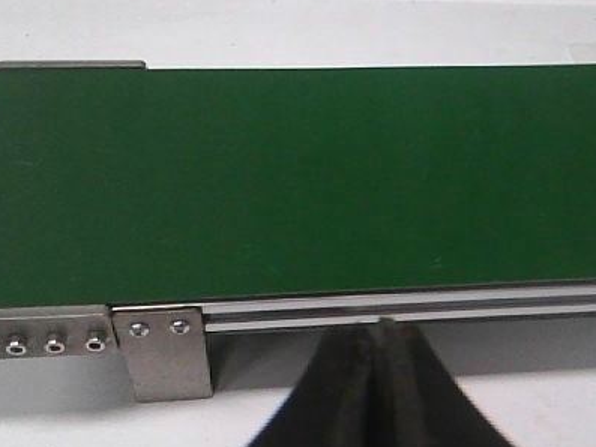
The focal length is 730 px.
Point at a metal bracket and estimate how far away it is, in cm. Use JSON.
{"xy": [164, 338], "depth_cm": 29.7}
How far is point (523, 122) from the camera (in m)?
0.38
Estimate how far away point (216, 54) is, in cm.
51.4
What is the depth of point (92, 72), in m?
0.38
